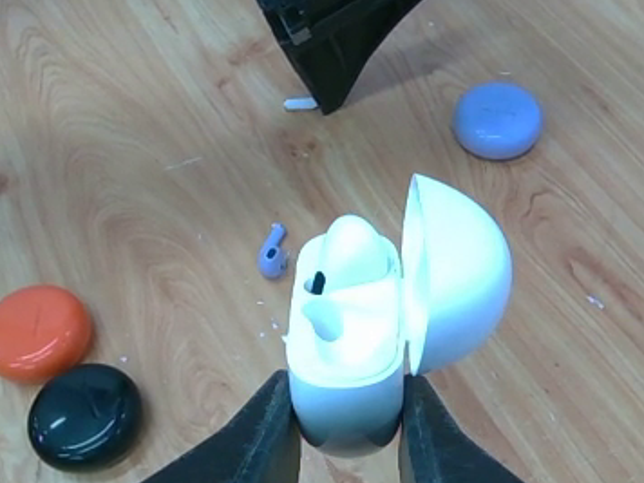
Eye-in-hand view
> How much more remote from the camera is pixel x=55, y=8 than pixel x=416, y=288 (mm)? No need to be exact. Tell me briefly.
386 millimeters farther.
